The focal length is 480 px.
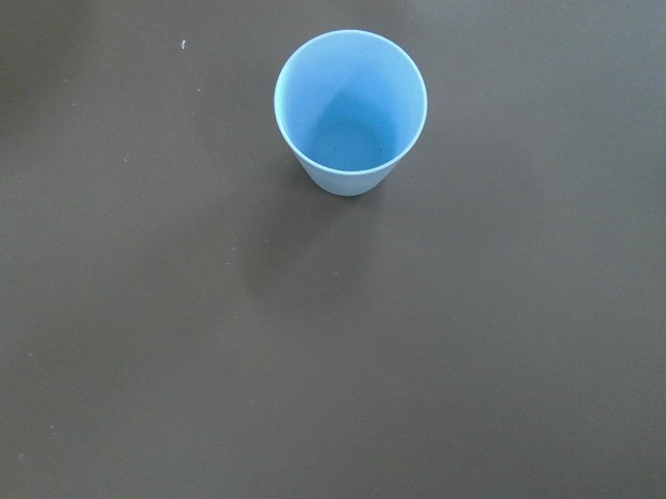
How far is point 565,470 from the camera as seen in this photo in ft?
0.948

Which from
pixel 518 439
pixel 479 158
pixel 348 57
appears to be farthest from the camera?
pixel 479 158

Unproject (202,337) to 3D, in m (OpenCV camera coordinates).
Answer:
(-0.082, 0.054, 0.305)

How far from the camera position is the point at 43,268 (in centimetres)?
31.3

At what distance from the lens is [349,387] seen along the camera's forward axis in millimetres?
299

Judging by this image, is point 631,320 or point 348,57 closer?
point 348,57

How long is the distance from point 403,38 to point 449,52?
0.109 feet

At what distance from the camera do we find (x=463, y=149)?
323 millimetres

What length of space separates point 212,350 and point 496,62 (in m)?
0.271

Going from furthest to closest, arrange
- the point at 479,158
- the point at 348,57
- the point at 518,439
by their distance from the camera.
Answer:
the point at 479,158 → the point at 518,439 → the point at 348,57

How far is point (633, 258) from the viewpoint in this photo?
31.0 centimetres

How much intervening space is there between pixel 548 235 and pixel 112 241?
28.3 cm

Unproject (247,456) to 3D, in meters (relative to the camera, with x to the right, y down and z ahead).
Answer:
(-0.052, 0.124, 0.293)

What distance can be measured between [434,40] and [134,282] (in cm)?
26.0

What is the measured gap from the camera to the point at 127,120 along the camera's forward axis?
330mm

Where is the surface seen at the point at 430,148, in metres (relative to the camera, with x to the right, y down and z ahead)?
(0.065, -0.070, 0.324)

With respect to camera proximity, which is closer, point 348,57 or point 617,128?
point 348,57

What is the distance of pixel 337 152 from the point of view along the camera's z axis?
0.323 m

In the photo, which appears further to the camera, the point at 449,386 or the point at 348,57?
the point at 449,386

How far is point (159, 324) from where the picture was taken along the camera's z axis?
30.6 centimetres

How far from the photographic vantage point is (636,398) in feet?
0.969

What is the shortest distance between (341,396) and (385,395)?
27 millimetres

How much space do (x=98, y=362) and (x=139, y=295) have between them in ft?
0.157
